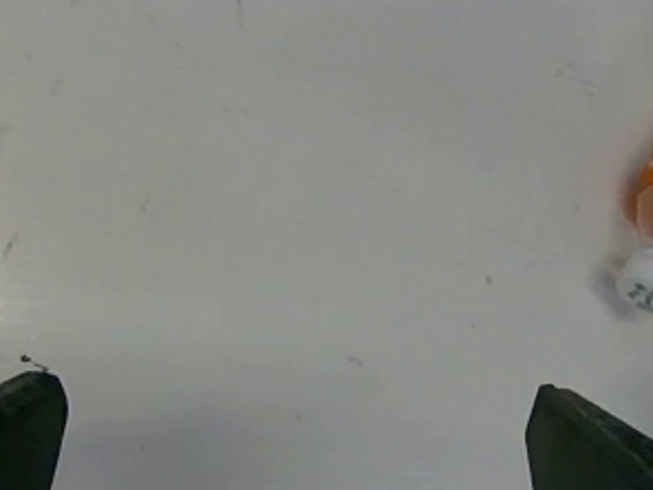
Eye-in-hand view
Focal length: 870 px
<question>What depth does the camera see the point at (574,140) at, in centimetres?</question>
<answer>42.6 cm.</answer>
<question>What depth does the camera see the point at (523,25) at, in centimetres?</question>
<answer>42.0 cm.</answer>
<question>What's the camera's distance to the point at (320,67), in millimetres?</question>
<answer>371 mm.</answer>
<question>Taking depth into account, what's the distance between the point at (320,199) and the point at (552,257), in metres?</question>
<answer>0.122 m.</answer>
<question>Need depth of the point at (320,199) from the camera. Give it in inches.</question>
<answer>14.3 in.</answer>
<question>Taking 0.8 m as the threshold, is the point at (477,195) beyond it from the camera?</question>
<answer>Nope.</answer>
